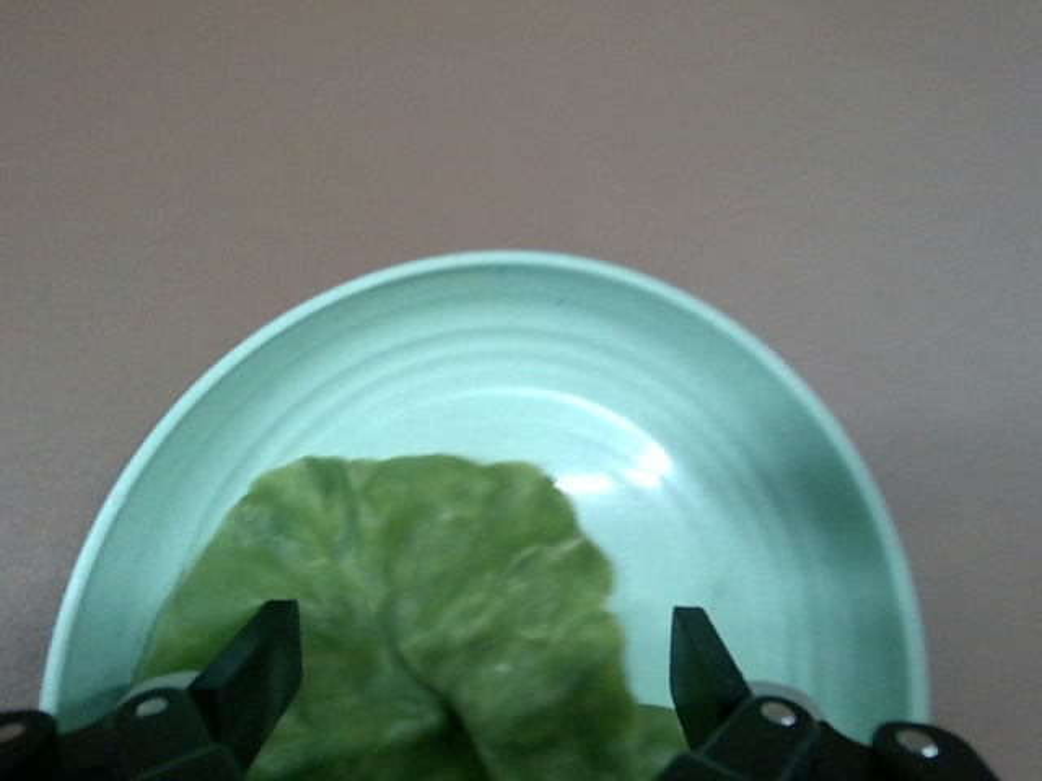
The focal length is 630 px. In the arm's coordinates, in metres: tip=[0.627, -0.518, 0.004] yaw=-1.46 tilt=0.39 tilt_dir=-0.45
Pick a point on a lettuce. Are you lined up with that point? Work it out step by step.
Lettuce: at (461, 638)
Where the gripper would land: (486, 635)
Offset right in the picture ≈ -0.008 m
Offset up in the picture ≈ 0.001 m
Picture right, in the arm's axes = (cos(yaw), sin(yaw)) = (cos(-1.46), sin(-1.46)) = (0.111, -0.994)
Picture up, in the arm's axes = (-sin(yaw), cos(yaw)) = (0.994, 0.111)
Move = offset right × picture right + offset up × picture up = -0.008 × (0.111, -0.994) + 0.001 × (0.994, 0.111) = (0.000, 0.008) m
Goal = tip + move = (0.627, -0.518) + (0.000, 0.008) = (0.627, -0.510) m
Length of the move = √(0.000² + 0.008²) = 0.008 m
Lined up (within 0.02 m)? 0.008 < 0.02, so yes
